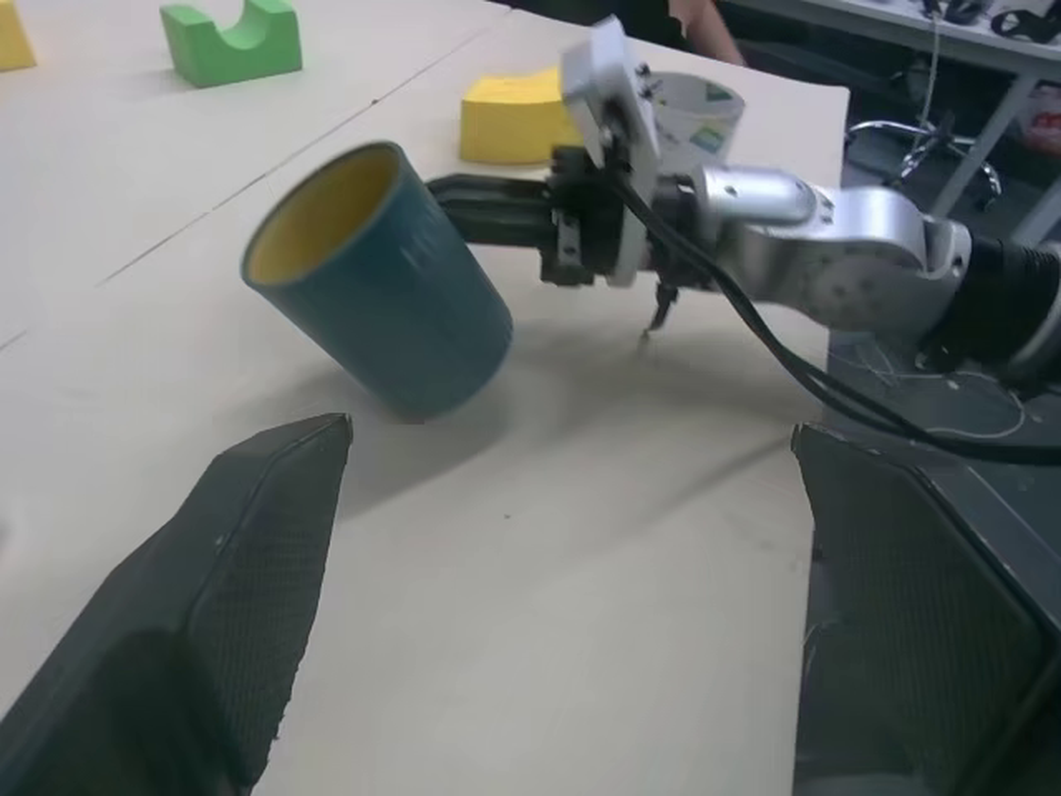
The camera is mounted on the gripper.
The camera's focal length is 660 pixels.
<question>The mug at (358, 257): how wide in mm? No need to be exact. Digits only.</question>
<answer>73</answer>
<question>Depth estimate for the yellow foam wedge at (491, 128), please. (Unit: mm) No need to be exact. Digits only.</question>
<answer>479</answer>
<question>How long is the mug at (358, 257) at its longest point in mm? No need to be exact. Digits only.</question>
<answer>116</answer>
